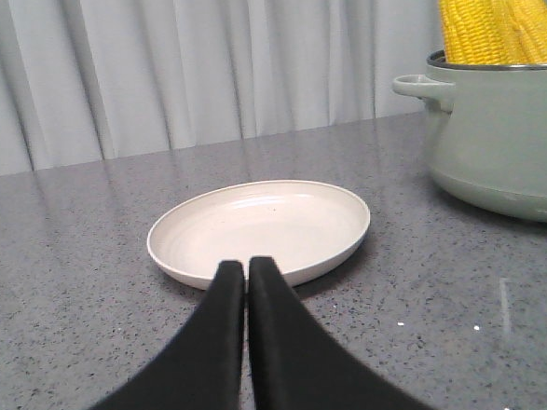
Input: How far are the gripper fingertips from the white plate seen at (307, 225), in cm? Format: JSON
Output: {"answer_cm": 32.5}
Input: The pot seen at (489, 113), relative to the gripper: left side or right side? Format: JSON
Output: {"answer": "right"}
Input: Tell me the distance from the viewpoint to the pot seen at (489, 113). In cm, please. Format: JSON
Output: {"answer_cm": 36.9}
